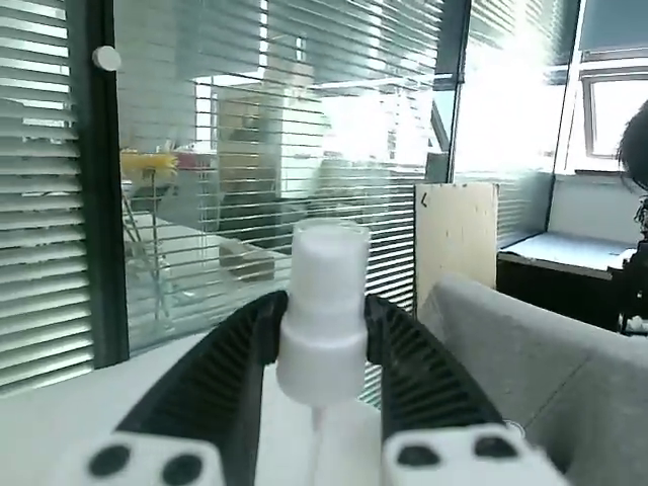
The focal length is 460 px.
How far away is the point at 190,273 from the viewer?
0.756 m

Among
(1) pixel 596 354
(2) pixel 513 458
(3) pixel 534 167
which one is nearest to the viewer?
(2) pixel 513 458

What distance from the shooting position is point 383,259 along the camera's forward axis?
1106 mm

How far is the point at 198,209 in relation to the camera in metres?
0.741

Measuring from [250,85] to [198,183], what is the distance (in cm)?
18.7

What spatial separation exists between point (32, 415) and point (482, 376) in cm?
50.3

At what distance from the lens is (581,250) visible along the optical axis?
4.757 feet

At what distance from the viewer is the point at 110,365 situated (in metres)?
0.655

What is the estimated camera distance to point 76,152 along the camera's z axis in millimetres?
590

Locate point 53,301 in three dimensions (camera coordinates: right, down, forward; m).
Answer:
(-0.368, 0.076, 0.601)

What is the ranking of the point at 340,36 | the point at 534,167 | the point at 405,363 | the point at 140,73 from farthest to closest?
the point at 534,167 > the point at 340,36 > the point at 140,73 > the point at 405,363

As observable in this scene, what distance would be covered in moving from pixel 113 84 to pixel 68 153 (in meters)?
0.105

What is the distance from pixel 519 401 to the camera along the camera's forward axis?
1.577 ft

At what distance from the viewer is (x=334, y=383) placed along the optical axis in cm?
12.4

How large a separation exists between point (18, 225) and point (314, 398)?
0.585 m

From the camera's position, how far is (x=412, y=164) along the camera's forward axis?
1114 mm

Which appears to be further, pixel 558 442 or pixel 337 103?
pixel 337 103

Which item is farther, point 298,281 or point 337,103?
point 337,103

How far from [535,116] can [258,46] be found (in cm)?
112.2

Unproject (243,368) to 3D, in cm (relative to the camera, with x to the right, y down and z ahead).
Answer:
(-2.0, 2.7, 10.0)

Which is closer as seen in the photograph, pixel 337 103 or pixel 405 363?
pixel 405 363

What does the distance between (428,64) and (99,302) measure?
86.8cm

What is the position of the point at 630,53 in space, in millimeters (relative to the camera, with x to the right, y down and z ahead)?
(1014, -652, 1561)
